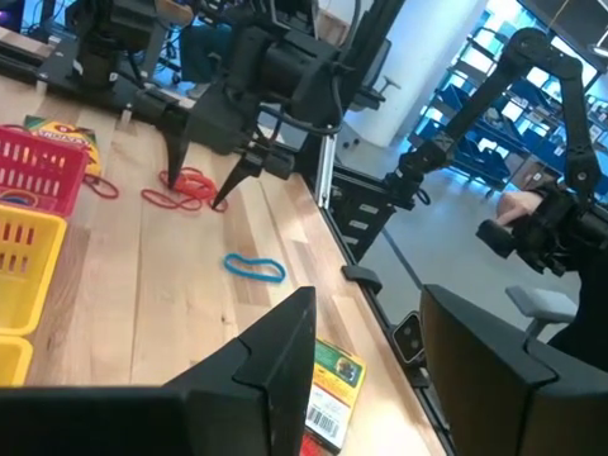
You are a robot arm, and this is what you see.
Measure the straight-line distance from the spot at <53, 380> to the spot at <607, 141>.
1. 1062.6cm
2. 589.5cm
2.
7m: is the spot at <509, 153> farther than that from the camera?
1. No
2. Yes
1.
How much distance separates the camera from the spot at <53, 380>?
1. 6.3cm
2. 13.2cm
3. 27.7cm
3.
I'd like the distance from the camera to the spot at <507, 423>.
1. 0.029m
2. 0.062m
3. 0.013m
2.
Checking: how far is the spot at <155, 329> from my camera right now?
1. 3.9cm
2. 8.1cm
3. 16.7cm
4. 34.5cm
4.
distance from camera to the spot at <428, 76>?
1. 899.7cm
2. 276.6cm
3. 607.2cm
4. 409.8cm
4.
